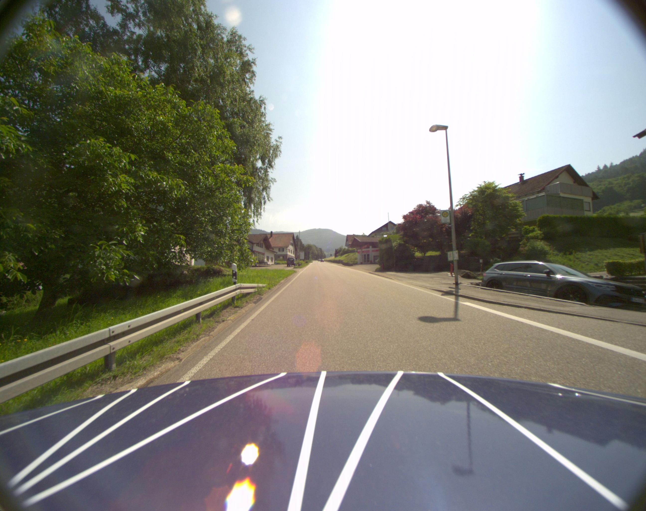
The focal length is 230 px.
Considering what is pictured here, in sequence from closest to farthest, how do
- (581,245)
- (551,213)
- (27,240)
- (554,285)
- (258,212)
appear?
(27,240) → (554,285) → (258,212) → (581,245) → (551,213)

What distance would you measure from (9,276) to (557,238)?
3343 cm

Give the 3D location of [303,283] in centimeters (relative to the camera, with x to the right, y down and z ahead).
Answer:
(-129, 159, 1451)

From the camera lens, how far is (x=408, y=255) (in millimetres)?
25017

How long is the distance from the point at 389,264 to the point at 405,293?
46.7 ft

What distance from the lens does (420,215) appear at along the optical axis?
84.8 feet

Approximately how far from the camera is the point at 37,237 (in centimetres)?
393

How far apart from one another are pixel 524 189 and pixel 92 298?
4574 cm

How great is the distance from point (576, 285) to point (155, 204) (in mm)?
13902

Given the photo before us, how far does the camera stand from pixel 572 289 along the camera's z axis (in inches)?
286

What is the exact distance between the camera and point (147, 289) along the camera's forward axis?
12349 millimetres

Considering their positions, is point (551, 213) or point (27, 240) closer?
point (27, 240)

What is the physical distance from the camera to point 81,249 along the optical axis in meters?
4.82

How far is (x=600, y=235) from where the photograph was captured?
23404 millimetres

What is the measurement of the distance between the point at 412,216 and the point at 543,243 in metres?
10.5

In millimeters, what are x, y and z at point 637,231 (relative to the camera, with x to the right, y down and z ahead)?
(32817, -2815, 23765)

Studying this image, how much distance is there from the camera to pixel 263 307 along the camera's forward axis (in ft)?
25.2

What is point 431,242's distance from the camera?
25.5 metres

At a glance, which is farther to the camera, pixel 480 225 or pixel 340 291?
pixel 480 225

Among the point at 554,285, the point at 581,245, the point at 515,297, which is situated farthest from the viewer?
the point at 581,245

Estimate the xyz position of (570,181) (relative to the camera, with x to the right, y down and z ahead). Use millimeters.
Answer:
(33662, -10481, 30965)

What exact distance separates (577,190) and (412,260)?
23417 millimetres

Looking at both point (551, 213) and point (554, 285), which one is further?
point (551, 213)
